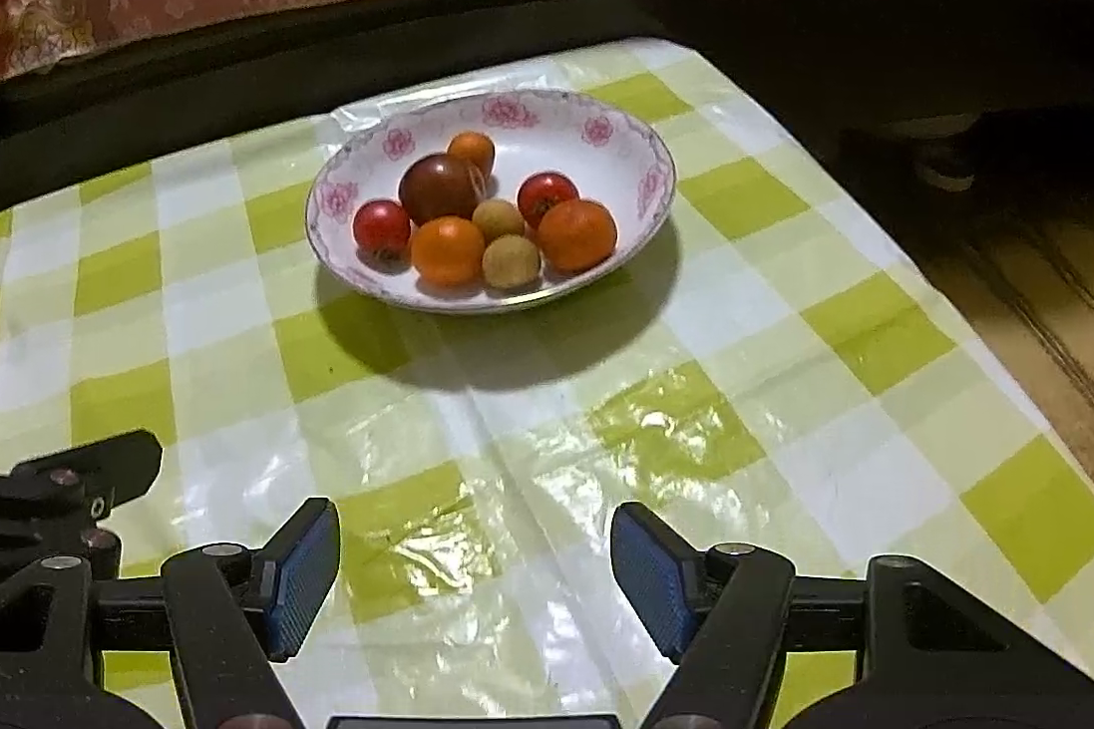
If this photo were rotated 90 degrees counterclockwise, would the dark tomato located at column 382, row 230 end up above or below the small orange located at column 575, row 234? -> Below.
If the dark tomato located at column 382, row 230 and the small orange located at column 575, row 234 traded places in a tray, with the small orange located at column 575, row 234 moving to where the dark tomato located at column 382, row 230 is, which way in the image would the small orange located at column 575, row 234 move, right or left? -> Left.
